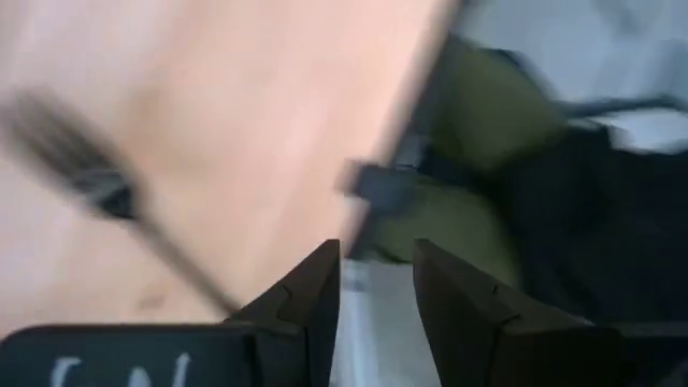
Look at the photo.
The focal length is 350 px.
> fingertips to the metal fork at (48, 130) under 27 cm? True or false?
True.
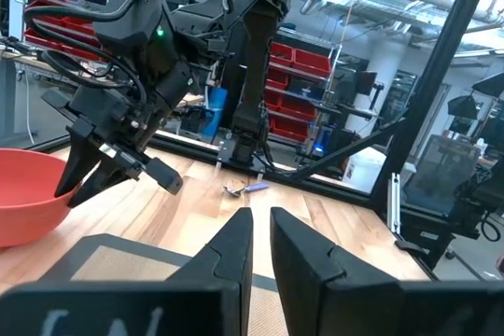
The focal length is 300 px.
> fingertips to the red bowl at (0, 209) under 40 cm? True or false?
True.
